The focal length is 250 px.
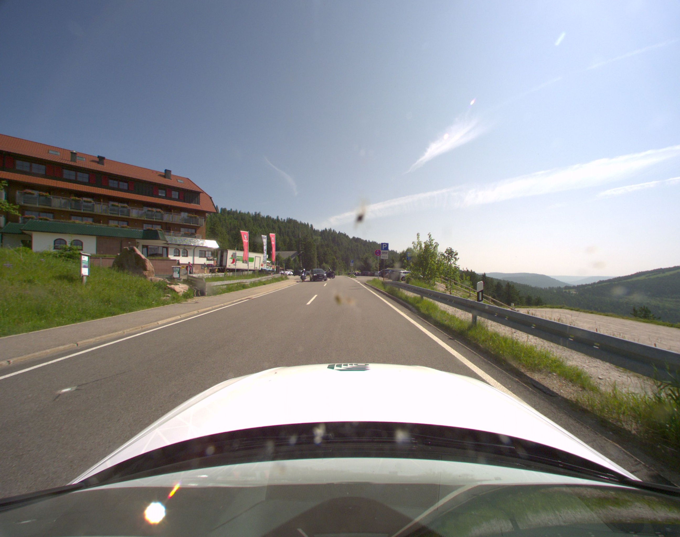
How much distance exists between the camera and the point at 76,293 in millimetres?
9011

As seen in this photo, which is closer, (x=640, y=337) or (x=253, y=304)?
(x=253, y=304)

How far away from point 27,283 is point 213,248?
1523 inches

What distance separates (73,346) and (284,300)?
25.1ft

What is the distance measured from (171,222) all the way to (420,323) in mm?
46119

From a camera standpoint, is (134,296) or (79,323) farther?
(134,296)

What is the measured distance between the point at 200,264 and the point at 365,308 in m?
42.6

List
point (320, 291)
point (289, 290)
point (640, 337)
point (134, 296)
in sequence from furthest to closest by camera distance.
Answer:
point (640, 337)
point (289, 290)
point (320, 291)
point (134, 296)

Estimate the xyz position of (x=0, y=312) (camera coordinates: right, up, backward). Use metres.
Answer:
(-8.61, -1.13, -6.37)

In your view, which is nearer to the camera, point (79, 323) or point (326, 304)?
point (79, 323)

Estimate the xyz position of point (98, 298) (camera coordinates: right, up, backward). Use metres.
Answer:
(-8.82, -1.11, -9.10)

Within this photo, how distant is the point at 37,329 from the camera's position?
6.25 m

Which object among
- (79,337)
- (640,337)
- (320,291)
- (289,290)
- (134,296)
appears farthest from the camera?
(640,337)

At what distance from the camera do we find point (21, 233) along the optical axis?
28.9 meters

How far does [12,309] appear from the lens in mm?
6765

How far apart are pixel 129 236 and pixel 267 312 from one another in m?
34.4

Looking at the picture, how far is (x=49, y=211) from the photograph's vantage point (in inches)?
1270

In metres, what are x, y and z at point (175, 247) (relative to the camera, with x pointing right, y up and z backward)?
(-26.81, 3.00, -40.33)

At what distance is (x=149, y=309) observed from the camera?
9.52 metres

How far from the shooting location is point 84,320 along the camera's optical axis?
7369mm

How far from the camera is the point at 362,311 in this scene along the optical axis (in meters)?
8.98

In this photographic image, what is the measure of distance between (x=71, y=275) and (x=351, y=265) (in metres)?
42.0

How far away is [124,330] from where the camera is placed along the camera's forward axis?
253 inches
